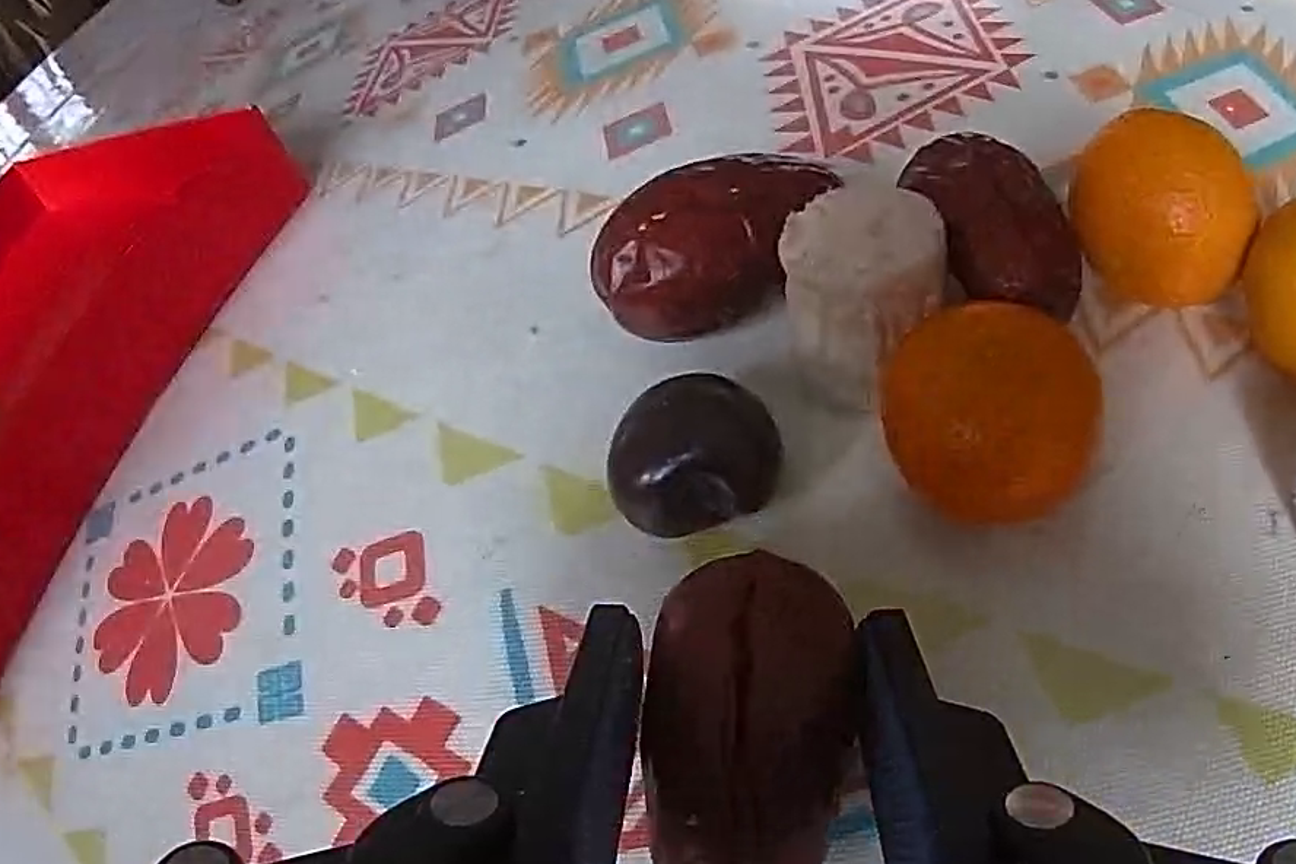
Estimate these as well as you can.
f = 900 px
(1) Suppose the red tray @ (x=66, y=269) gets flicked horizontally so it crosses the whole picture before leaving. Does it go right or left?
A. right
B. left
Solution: A
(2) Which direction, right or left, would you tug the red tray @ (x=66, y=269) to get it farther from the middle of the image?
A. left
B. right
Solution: A
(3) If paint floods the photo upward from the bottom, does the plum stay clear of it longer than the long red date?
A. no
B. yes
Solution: B
